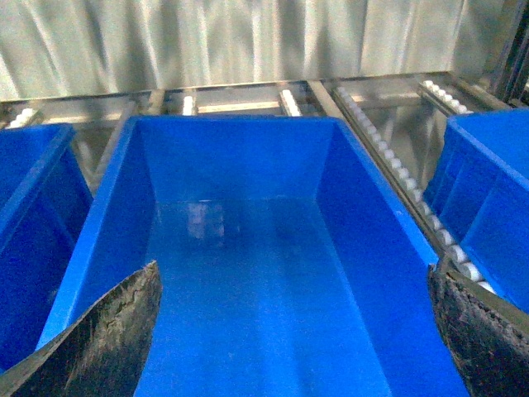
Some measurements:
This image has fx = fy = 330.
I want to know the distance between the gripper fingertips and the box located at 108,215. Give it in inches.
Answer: Looks like 13.2 inches.
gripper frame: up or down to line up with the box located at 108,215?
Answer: You'd move down.
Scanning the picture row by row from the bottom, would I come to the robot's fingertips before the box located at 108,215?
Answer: Yes.
